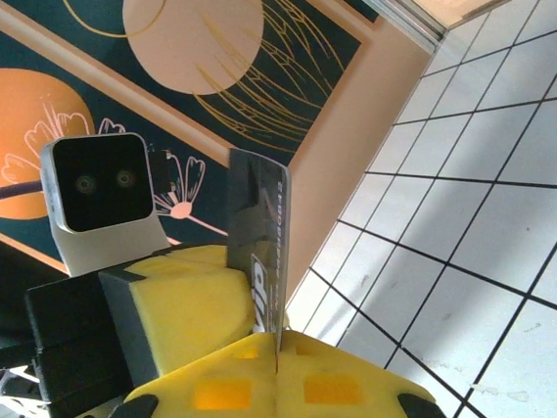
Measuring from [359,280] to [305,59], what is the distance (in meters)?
0.446

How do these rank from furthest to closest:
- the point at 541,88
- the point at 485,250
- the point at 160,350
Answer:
the point at 541,88, the point at 485,250, the point at 160,350

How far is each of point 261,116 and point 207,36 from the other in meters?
0.176

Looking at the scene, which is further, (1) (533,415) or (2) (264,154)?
(2) (264,154)

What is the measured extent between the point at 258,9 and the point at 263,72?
0.116 metres

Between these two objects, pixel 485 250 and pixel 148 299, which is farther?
pixel 485 250

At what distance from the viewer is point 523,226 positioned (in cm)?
35.5

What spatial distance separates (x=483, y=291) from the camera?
1.171 feet

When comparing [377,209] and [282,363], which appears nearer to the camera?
[282,363]

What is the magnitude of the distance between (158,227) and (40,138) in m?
0.594

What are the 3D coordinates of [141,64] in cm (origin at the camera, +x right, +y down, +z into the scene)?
(-24.6, -26.0, 68.3)

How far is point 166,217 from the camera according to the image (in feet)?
2.381

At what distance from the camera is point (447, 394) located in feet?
1.090

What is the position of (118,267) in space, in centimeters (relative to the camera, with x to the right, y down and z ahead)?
(-6.3, 2.3, 14.9)

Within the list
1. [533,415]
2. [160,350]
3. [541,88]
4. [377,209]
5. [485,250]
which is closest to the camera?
[160,350]

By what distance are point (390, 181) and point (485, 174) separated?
18.7 cm

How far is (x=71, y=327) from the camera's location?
147 mm

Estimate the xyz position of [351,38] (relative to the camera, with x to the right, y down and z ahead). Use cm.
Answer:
(14.4, -33.6, 76.5)

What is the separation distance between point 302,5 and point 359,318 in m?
0.583

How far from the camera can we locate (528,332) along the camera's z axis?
30.2 centimetres

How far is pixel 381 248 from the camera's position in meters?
0.535

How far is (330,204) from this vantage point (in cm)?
78.5

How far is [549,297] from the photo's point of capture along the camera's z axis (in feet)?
0.989
